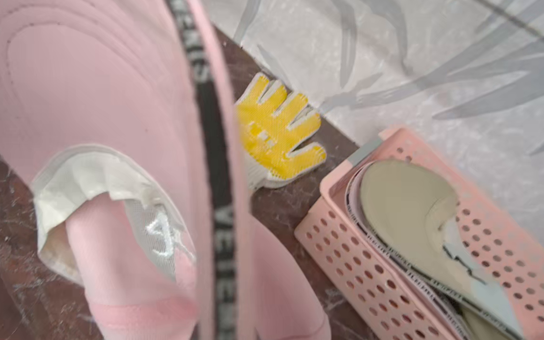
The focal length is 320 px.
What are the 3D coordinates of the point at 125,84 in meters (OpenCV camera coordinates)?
(-0.043, -0.023, 0.087)

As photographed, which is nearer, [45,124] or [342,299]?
[45,124]

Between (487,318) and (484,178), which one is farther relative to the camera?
(484,178)

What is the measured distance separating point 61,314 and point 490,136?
0.54m

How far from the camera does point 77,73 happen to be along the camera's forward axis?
0.09 metres

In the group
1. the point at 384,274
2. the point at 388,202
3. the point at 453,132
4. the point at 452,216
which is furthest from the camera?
the point at 453,132

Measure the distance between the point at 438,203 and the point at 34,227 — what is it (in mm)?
418

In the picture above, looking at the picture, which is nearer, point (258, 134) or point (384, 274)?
point (384, 274)

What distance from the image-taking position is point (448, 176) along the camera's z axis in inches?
18.10

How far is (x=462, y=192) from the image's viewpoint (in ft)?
1.49

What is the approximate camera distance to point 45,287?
0.810 ft

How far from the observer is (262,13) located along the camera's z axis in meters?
0.55

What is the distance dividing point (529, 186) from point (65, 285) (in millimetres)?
570

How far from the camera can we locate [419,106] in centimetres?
50.8

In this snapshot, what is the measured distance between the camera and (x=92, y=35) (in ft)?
0.26

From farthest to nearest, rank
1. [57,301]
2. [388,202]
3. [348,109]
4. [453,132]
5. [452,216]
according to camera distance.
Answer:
1. [348,109]
2. [453,132]
3. [452,216]
4. [388,202]
5. [57,301]

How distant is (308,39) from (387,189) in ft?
0.95

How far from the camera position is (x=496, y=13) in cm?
41.8

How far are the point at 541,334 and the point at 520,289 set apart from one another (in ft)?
0.16

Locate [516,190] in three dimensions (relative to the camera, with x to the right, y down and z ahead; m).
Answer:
(0.327, 0.023, 0.503)

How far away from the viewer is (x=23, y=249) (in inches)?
9.95

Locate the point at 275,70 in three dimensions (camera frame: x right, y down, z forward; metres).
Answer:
(0.002, -0.172, 0.592)

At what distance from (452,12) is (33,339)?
54.9 centimetres
